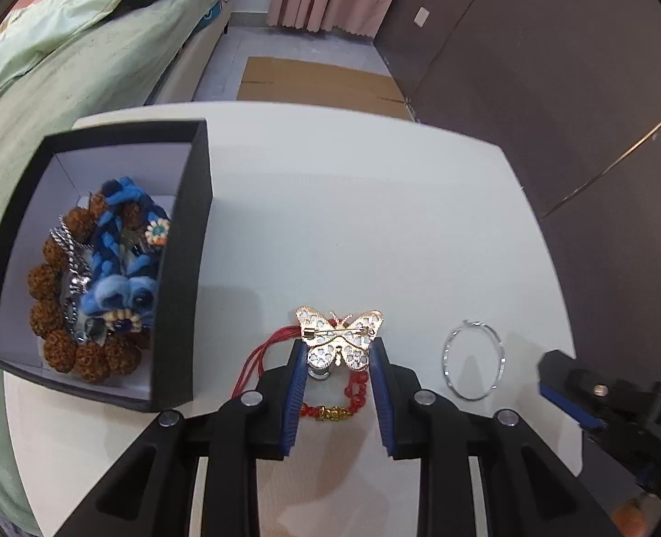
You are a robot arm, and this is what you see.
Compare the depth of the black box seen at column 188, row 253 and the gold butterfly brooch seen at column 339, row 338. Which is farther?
The gold butterfly brooch
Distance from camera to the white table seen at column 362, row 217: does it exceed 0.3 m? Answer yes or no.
No
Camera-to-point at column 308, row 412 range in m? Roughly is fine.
0.12 m
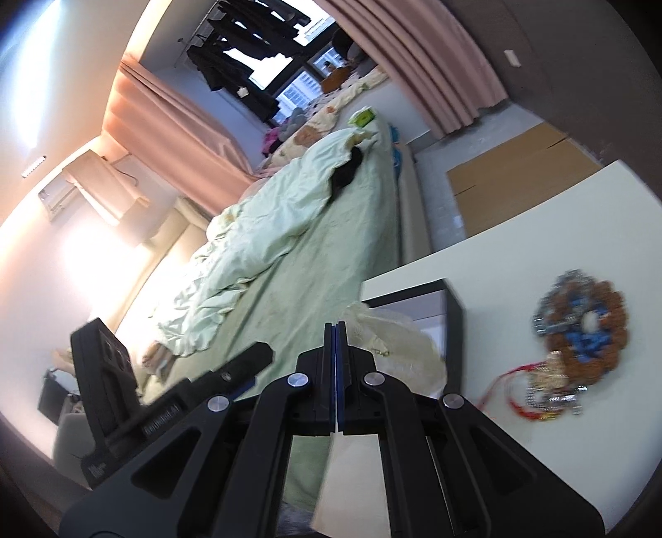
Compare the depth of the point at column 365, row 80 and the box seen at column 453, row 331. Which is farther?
The point at column 365, row 80
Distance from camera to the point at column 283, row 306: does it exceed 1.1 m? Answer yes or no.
No
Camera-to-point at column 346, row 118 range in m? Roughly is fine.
1.50 m
